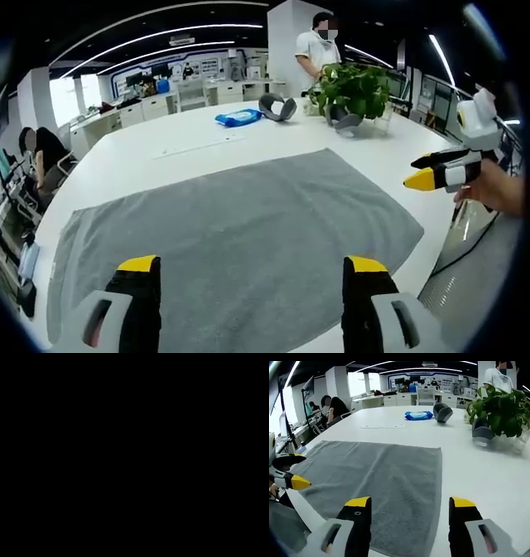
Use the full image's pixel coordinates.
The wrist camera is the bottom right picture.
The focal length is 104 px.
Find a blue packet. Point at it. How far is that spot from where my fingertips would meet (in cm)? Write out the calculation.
Where the fingertips would meet: at (415, 494), depth ≈ 12.8 cm
Blue packet: at (419, 415), depth ≈ 62.7 cm
Ahead = object depth − fingertip depth = 62.7 − 12.8 = 49.9 cm
Right of the fingertips ≈ 6.3 cm
Down from the fingertips ≈ -28.8 cm
Straight-line distance = √(ahead² + right² + down²) = √(49.9² + 6.3² + (-28.8)²) = 58.0 cm
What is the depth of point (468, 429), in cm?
49.2
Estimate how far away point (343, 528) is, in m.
0.046
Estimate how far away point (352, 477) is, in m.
0.264
